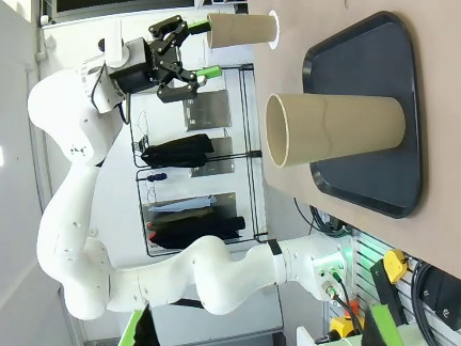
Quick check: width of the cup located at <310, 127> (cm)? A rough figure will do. Just about 7 cm.
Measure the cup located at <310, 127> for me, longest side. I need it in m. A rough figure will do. Roughly 0.17 m at its longest.
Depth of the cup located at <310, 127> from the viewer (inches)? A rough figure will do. Maybe 16 in.
